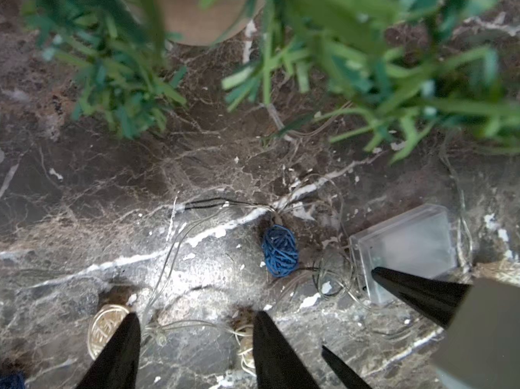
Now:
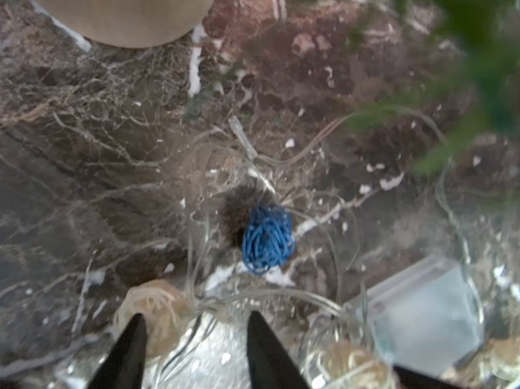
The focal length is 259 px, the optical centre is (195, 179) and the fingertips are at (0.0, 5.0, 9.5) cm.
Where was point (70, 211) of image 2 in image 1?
[162, 165]
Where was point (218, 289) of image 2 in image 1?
[258, 220]
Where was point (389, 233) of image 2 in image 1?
[394, 185]
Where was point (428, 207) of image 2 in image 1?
[431, 165]
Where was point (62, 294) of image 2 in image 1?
[160, 217]
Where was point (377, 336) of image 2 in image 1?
[371, 257]
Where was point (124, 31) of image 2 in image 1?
[193, 33]
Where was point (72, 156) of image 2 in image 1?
[162, 128]
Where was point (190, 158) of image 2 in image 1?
[241, 128]
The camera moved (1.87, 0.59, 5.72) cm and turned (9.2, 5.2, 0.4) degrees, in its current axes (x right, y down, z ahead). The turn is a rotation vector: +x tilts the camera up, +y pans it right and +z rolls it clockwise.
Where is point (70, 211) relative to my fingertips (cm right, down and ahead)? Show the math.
Match in image 1: (162, 165)
Lens distortion: small
Corrected for the turn = (162, 165) rotated by (-9.2, -5.2, -0.4) degrees = (138, 207)
Shift in x = 138 - 70 = 68 px
Pixels from centre = 138 - 195 = -57 px
Depth = (focal length * move right - pixels from centre * move ahead) / shift = (259 * 1.87 - (-57) * 5.72) / 68 = (484.33 - (-326.04)) / 68 = 810.37 / 68 = 11.9 cm
Right of the camera = (x - centre x) * depth / focal length = (70 - 195) * 11.9 / 259 = -5.7 cm
Down from the camera = (y - centre y) * depth / focal length = (211 - 179) * 11.9 / 259 = 1.5 cm
Offset = (right, down, depth) - fingertips = (-5.7, 1.5, 11.9) - (0.0, 5.0, 9.5) = (-5.7, -3.5, 2.4) cm
Between the fingers? no
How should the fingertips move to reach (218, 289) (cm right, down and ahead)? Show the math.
Match in image 1: (258, 220)
Lens distortion: small
Corrected for the turn = (258, 220) rotated by (-9.2, -5.2, -0.4) degrees = (236, 263)
Shift in y = 263 - 289 = -26 px
Pixels from centre = 263 - 179 = 84 px
Depth = (focal length * move down - pixels from centre * move ahead) / shift = (259 * 0.59 - 84 * 5.72) / (-26) = (152.81 - 480.48) / (-26) = -327.67 / (-26) = 12.6 cm
Right of the camera: about 1.1 cm
Down from the camera: about 5.0 cm
Offset = (right, down, depth) - fingertips = (1.1, 5.0, 12.6) - (0.0, 5.0, 9.5) = (1.1, 0.0, 3.1) cm
Between the fingers? no
